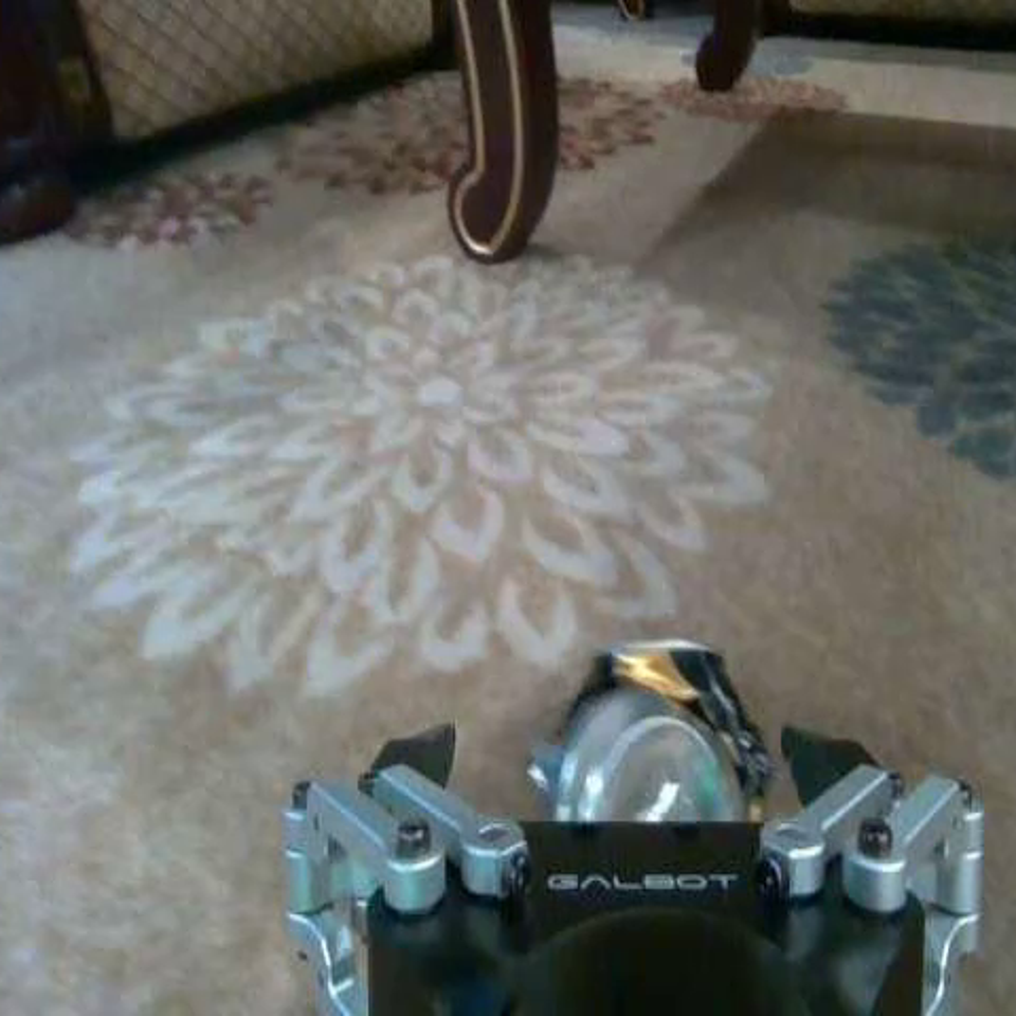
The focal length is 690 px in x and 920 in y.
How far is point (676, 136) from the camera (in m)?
0.944
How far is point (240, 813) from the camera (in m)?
0.264
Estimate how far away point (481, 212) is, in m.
0.631
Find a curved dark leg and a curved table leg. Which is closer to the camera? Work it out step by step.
Curved dark leg: at (727, 51), depth ~ 114.2 cm
Curved table leg: at (528, 136), depth ~ 59.0 cm
Compare the depths: 59.0 < 114.2
Closer: curved table leg
